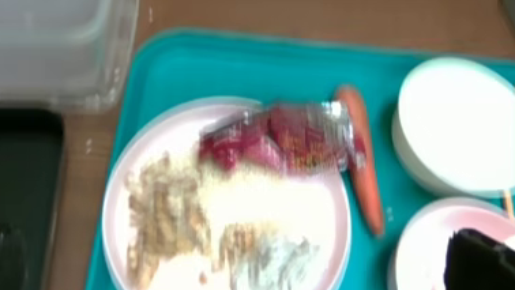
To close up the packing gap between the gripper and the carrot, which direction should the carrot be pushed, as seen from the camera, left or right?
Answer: left
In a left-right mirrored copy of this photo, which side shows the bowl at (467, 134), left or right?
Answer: left
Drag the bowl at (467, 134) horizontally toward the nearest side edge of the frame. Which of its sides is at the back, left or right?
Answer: left
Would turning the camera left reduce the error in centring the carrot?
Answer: no
